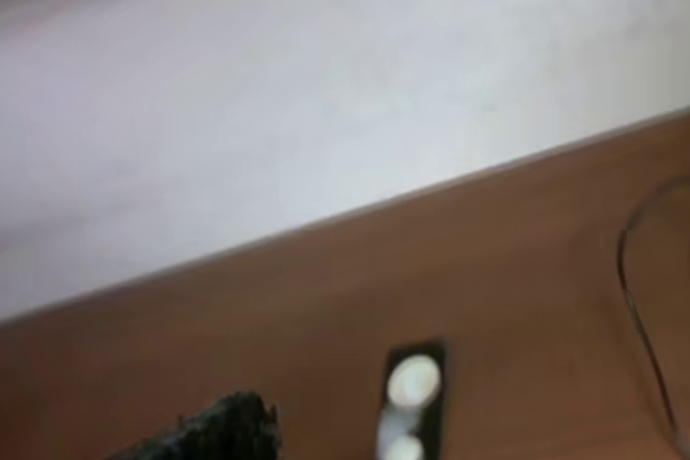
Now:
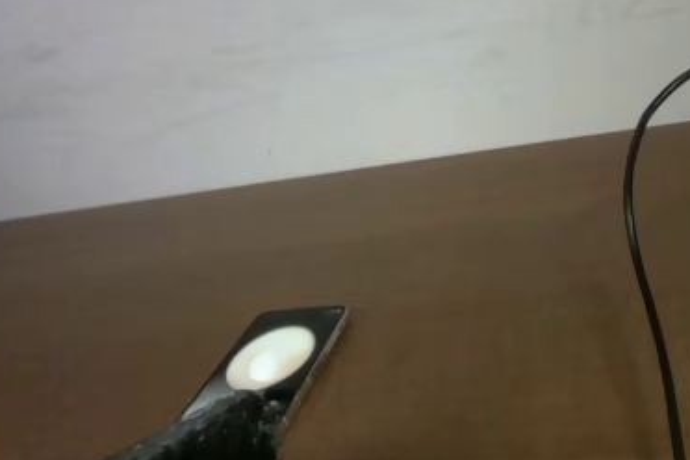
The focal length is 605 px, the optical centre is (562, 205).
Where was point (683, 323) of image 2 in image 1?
[661, 320]
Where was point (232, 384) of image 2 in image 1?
[398, 405]
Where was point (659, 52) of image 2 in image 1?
[610, 82]
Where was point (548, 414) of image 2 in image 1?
[593, 395]
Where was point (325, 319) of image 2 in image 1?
[439, 349]
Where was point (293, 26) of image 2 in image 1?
[322, 115]
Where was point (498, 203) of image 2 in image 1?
[514, 226]
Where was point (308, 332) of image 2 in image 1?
[431, 360]
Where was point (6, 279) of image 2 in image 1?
[164, 342]
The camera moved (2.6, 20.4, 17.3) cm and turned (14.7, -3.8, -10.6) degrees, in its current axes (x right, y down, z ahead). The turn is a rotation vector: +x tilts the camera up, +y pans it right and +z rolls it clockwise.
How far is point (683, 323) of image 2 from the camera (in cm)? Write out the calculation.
Match in image 1: (661, 320)
Lens distortion: small
Without the rotation = (661, 320) rotated by (-14.7, 3.8, 10.6) degrees = (673, 518)
Parallax in y = 518 - 323 = 195 px
Pixels from centre = 518 - 205 = 313 px
Depth = (focal length * move down - pixels from centre * move ahead) / parallax = (605 * 20.4 - 313 * 17.3) / 195 = (12342 - 5414.9) / 195 = 6927.1 / 195 = 35.5 cm
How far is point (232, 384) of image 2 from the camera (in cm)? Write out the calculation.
Match in image 1: (398, 405)
Lens distortion: small
Without the rotation = (398, 405) rotated by (-14.7, 3.8, 10.6) degrees = (371, 555)
Parallax in y = 555 - 384 = 171 px
Pixels from centre = 555 - 205 = 350 px
Depth = (focal length * move down - pixels from centre * move ahead) / parallax = (605 * 20.4 - 350 * 17.3) / 171 = (12342 - 6055) / 171 = 6287 / 171 = 36.8 cm
